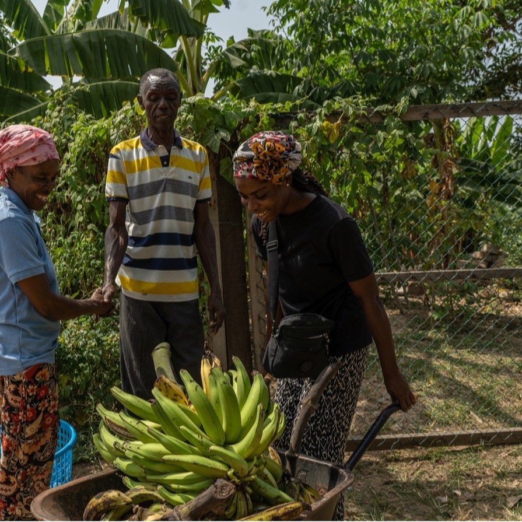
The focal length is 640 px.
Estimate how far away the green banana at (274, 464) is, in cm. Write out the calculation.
Opposite edges: (268, 447), (278, 481)
Physical size ≈ 9.7 cm
Size in the image = √((278 - 268)² + (481 - 447)²) = 35 px
Depth = focal length × physical size / size in the image = 640 × 9.7 / 35 = 177.4 cm
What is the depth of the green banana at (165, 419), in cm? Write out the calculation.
Opposite edges: (152, 403), (181, 440)
Physical size ≈ 12.8 cm
Size in the image = √((181 - 152)² + (440 - 403)²) = 47 px
Depth = focal length × physical size / size in the image = 640 × 12.8 / 47 = 174.3 cm
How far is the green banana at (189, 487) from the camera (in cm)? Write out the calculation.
Opposite edges: (167, 488), (212, 481)
Physical size ≈ 11.2 cm
Size in the image = √((212 - 167)² + (488 - 481)²) = 46 px
Depth = focal length × physical size / size in the image = 640 × 11.2 / 46 = 155.8 cm
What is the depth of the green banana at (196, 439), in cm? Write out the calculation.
Opposite edges: (179, 427), (209, 455)
Physical size ≈ 10.6 cm
Size in the image = √((209 - 179)² + (455 - 427)²) = 41 px
Depth = focal length × physical size / size in the image = 640 × 10.6 / 41 = 165.5 cm
